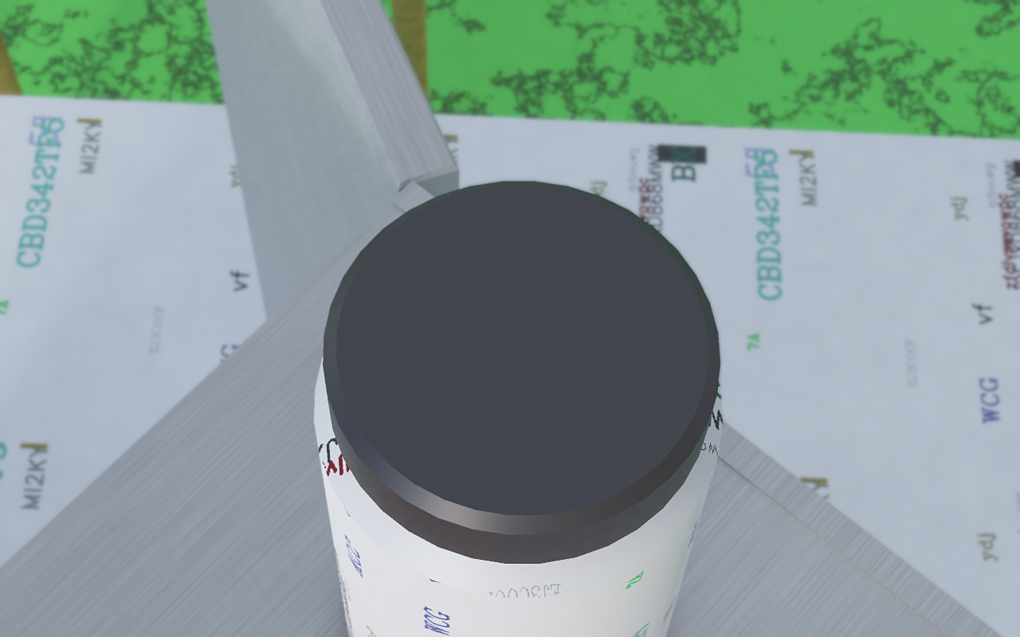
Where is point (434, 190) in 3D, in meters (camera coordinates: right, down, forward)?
(-0.016, -0.028, 0.419)

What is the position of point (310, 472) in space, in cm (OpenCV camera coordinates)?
(-3.9, 3.0, 38.0)

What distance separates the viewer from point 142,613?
0.366 m

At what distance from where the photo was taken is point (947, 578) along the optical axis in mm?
1020

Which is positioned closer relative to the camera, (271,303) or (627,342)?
(627,342)

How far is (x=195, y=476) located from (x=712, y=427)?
0.132 m

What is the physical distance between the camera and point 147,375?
106.6cm

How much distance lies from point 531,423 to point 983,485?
32.46 inches

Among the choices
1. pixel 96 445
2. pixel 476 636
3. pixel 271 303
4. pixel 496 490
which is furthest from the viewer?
pixel 96 445

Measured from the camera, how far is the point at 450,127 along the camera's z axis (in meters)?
1.148

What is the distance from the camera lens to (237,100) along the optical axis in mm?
671

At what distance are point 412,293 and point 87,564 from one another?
5.03 inches

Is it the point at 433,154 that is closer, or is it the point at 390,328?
the point at 390,328

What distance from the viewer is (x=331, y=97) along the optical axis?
460mm

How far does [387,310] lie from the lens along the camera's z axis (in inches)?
10.75

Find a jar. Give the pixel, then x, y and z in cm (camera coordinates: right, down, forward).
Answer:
(516, 419), at (0.1, 1.4, 26.6)

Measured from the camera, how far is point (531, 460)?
263mm

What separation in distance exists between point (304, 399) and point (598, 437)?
0.134m
